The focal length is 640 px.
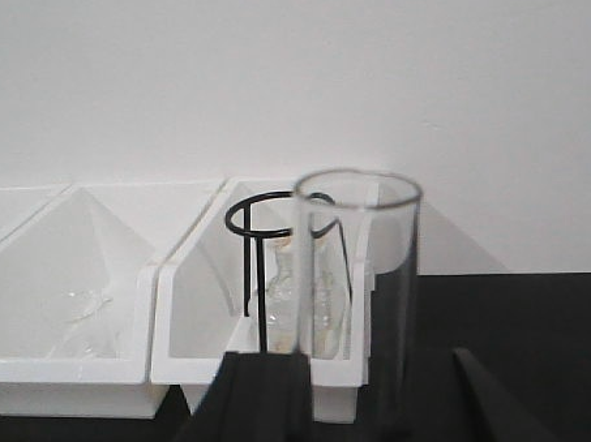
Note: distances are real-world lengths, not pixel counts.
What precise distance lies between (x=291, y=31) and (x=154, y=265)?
23.6cm

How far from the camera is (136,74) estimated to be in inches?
23.94

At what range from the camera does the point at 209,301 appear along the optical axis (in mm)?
534

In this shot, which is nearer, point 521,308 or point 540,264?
point 521,308

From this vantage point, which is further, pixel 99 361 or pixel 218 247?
pixel 218 247

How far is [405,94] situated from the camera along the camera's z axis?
1.876 ft

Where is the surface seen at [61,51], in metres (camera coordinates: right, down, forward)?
(-0.212, -0.155, 0.611)

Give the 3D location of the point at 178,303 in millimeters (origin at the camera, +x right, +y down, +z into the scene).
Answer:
(-84, 60, 475)

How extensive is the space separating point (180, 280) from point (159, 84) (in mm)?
215

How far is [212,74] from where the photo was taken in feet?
1.954

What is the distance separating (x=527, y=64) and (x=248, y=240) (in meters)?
0.283

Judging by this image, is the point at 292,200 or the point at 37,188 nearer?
the point at 292,200

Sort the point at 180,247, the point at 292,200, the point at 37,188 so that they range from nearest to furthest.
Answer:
the point at 180,247 < the point at 292,200 < the point at 37,188

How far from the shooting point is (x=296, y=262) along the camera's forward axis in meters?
0.521

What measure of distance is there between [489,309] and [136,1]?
41.5cm

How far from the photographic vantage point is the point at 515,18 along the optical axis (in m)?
0.529

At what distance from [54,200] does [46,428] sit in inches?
8.70

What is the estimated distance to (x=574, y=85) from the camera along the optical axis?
543 mm

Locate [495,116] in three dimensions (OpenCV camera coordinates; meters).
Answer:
(0.177, -0.093, 0.566)

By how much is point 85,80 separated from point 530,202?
0.430 m

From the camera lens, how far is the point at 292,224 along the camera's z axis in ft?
1.762

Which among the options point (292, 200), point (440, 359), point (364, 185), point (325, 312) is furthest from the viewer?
point (364, 185)

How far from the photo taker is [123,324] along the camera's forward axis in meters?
0.610
